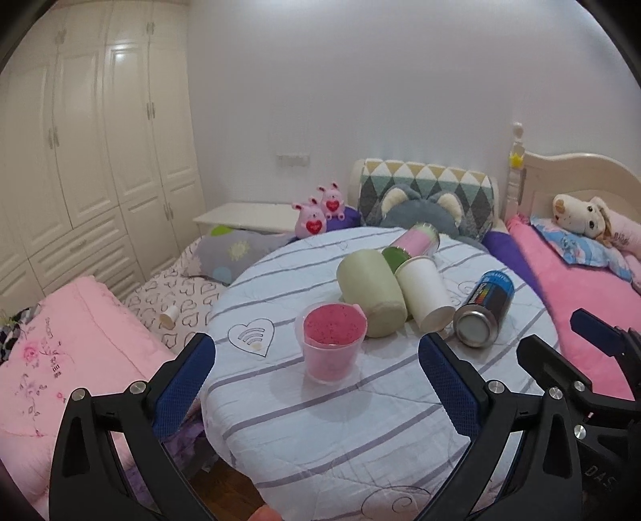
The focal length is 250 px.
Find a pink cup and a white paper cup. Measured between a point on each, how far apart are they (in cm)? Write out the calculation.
Pink cup: pixel (330, 332), depth ≈ 23.7 cm
White paper cup: pixel (428, 301), depth ≈ 28.1 cm
Gap across the image ≈ 12.6 cm
Depth gap = 28.1 - 23.7 = 4.4 cm
Distance = √(gap across the image² + depth gap²) = √(12.6² + 4.4²) = 13.3 cm
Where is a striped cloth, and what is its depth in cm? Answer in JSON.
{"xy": [370, 445], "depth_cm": 17.5}
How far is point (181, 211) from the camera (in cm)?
179.6
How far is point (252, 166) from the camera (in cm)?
161.7
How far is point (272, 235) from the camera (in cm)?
124.0
